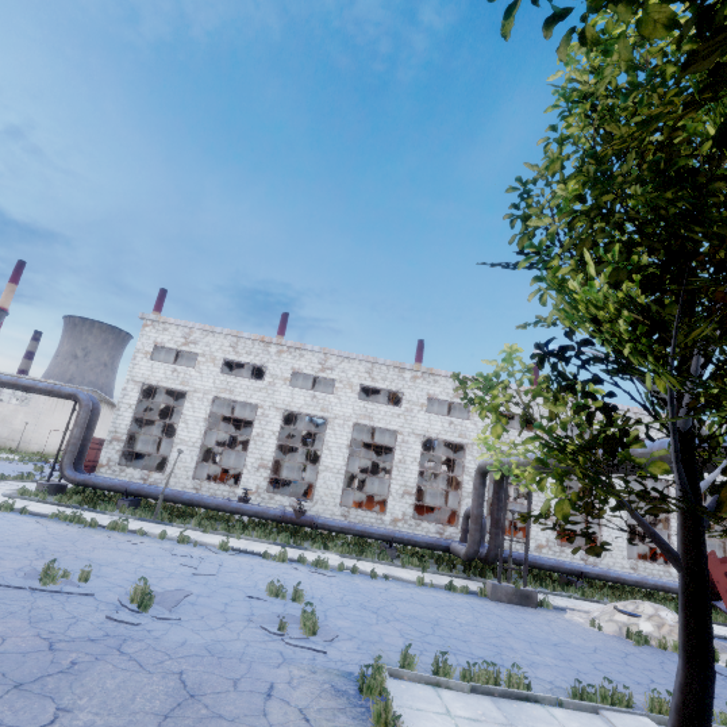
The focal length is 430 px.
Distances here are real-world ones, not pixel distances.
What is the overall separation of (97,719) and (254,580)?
7.87 metres

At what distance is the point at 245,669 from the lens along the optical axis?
7000mm

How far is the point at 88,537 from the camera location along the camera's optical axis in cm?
1388

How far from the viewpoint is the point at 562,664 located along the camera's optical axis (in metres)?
10.5

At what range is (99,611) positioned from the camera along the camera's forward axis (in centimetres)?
812

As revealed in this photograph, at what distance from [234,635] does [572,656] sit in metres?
8.67

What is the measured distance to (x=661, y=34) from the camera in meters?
2.63

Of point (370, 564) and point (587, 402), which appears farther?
point (370, 564)

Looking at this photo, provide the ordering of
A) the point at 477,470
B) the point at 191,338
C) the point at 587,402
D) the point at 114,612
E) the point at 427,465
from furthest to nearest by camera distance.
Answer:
the point at 427,465
the point at 191,338
the point at 477,470
the point at 114,612
the point at 587,402

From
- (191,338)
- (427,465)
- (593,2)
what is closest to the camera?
(593,2)

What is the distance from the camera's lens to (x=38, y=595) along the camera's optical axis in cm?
830

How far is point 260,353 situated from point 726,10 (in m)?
26.9

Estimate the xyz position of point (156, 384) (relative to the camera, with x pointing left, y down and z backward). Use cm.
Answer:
(1308, 134, -2664)

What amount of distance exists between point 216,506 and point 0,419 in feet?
128

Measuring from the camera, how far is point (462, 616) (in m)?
13.1

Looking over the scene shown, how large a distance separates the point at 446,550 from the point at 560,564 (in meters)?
5.89

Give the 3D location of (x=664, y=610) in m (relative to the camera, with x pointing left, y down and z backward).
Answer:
(-10.21, 8.42, -15.23)

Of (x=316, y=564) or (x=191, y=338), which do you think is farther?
(x=191, y=338)

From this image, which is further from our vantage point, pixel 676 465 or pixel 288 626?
pixel 288 626

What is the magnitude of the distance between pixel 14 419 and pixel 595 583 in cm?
5429

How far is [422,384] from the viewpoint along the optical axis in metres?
28.7

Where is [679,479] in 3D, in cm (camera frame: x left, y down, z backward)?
(-292, 108, -416)

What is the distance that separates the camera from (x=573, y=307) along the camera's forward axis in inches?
201
